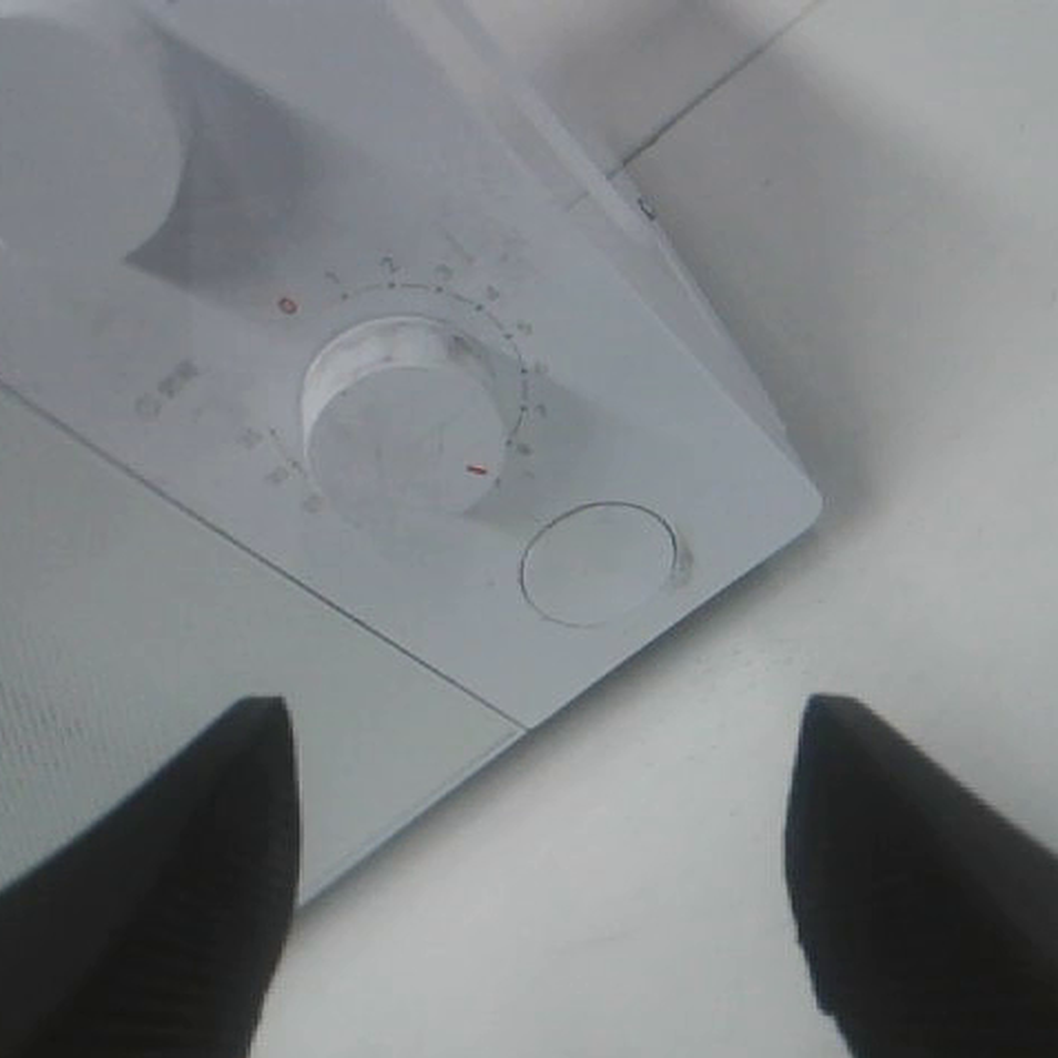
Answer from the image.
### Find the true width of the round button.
3.5 cm

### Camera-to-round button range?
24.3 cm

